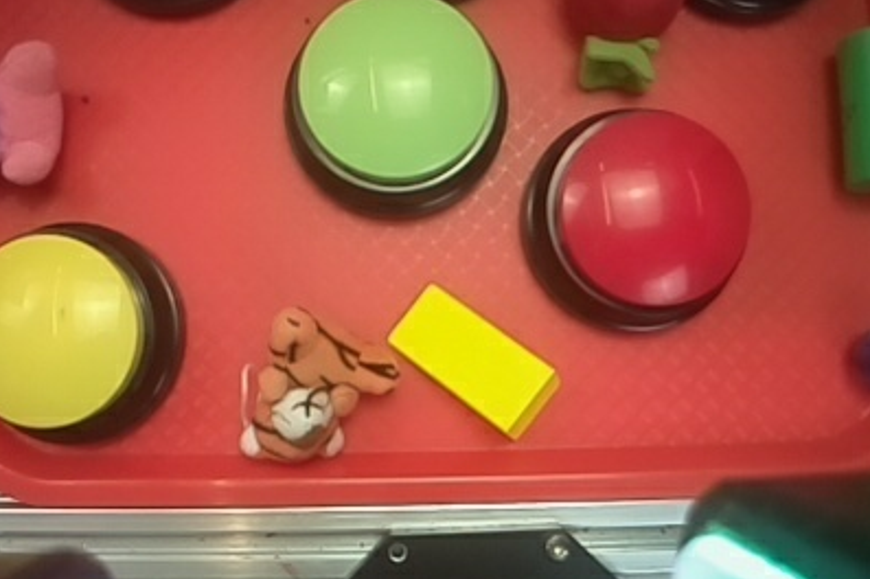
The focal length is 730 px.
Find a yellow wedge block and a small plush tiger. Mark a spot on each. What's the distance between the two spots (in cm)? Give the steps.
Yellow wedge block: at (476, 360), depth ≈ 27.6 cm
Small plush tiger: at (303, 387), depth ≈ 25.9 cm
Gap in the image plane ≈ 6.4 cm
Depth gap = 27.6 - 25.9 = 1.7 cm
Straight-line distance = sqrt(gap in the image plane^2 + depth gap^2) = sqrt(6.4^2 + 1.7^2) = 6.6 cm
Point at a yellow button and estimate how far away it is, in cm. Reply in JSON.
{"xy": [58, 330], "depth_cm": 25.2}
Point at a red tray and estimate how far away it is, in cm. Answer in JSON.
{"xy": [757, 439], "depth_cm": 28.9}
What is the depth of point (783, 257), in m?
0.292
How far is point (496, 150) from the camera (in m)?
0.276
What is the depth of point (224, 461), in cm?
28.1
